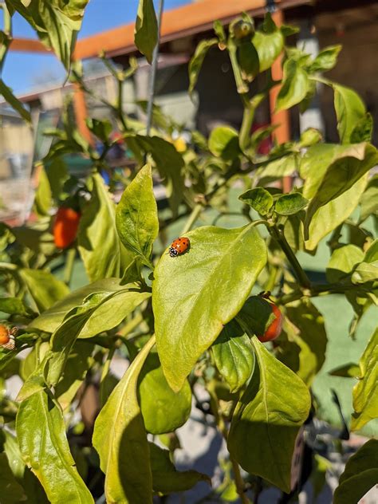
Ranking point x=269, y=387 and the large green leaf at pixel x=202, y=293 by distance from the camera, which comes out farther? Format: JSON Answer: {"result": "point x=269, y=387"}
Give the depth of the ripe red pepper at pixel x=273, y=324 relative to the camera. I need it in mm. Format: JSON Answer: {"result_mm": 223}
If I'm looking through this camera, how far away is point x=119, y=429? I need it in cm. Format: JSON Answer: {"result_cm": 20.9}
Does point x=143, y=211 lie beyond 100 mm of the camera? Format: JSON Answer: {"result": true}
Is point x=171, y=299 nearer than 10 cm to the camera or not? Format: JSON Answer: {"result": false}
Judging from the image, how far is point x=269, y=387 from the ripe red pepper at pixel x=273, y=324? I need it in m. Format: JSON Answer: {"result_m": 0.021}
